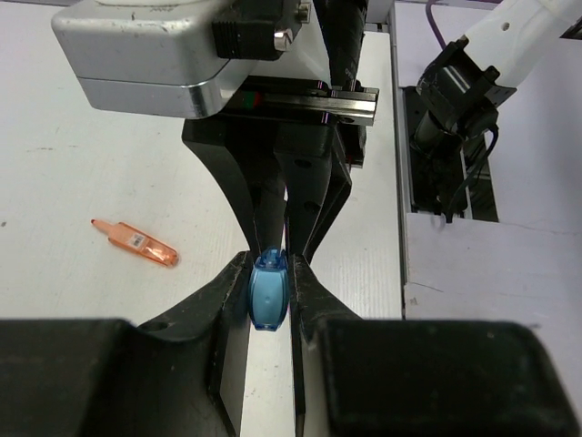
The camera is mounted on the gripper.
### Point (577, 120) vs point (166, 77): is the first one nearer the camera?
No.

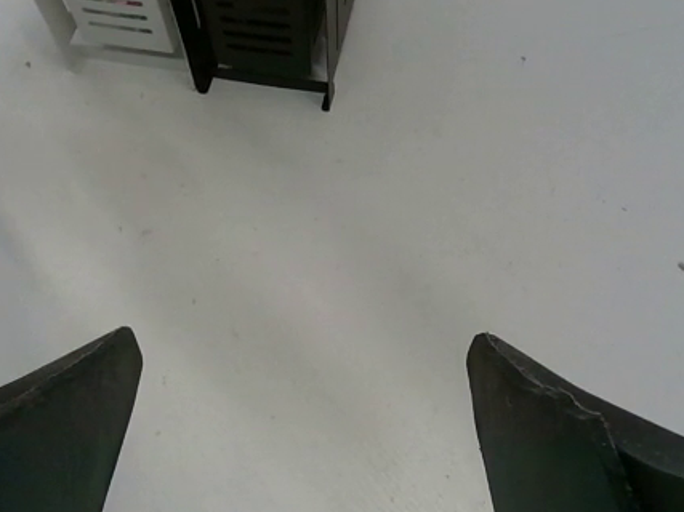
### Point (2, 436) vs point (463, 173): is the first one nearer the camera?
Yes.

